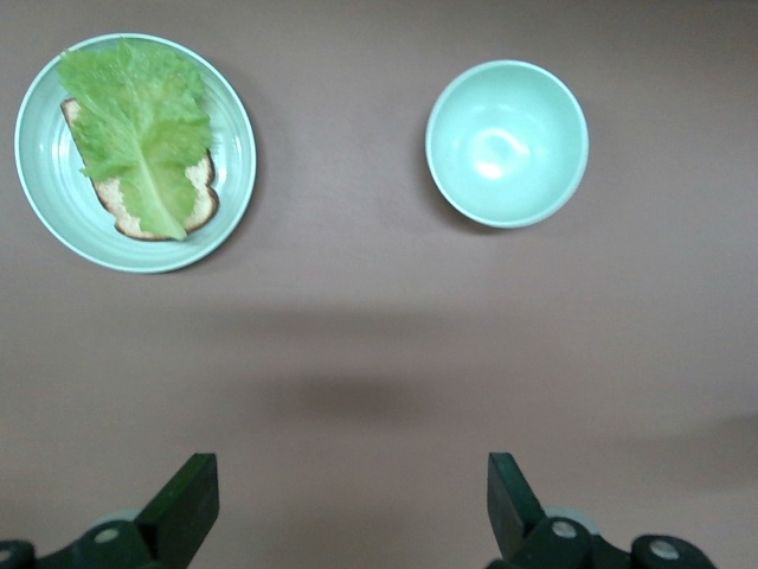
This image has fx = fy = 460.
Input: I'd like to know the width of the lettuce leaf. In inches, please.
Output: 4 inches
Input: What's your best estimate of how long the lettuce leaf is (inches)?
Output: 7 inches
